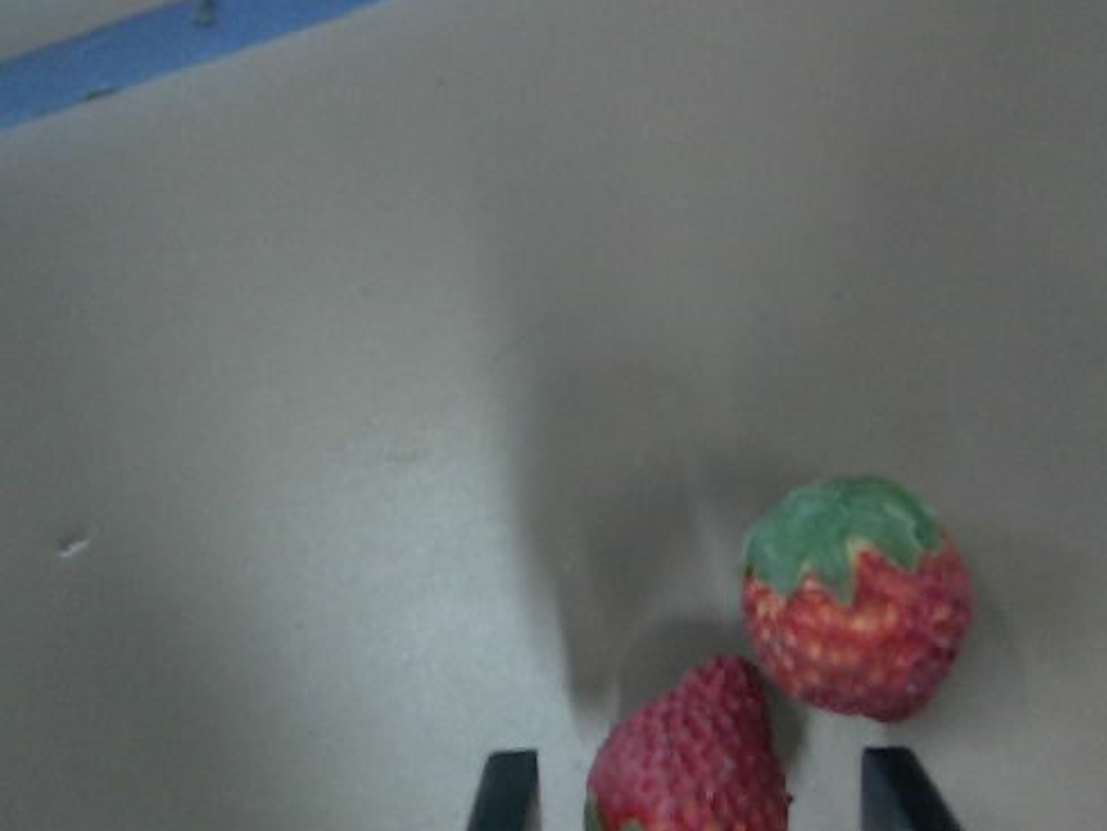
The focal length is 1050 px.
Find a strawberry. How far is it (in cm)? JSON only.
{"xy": [689, 798], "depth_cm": 14.5}
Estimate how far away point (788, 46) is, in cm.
15.2
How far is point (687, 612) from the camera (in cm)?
16.8
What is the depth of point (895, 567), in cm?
13.7
